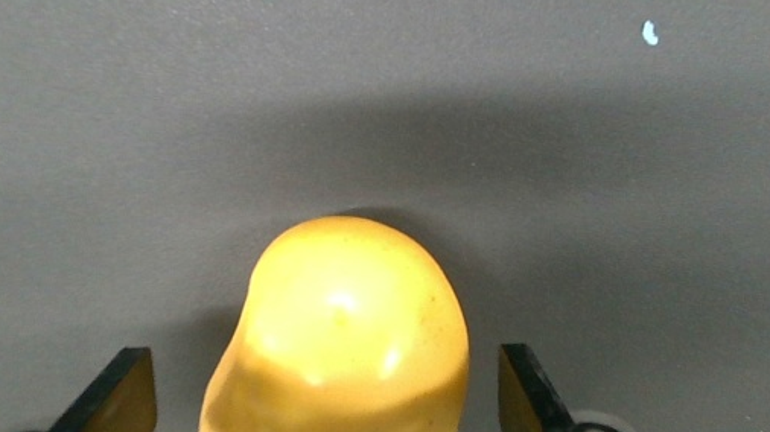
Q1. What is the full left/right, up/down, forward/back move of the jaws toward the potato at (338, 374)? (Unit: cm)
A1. right by 0.4cm, up by 1.8cm and back by 3.2cm

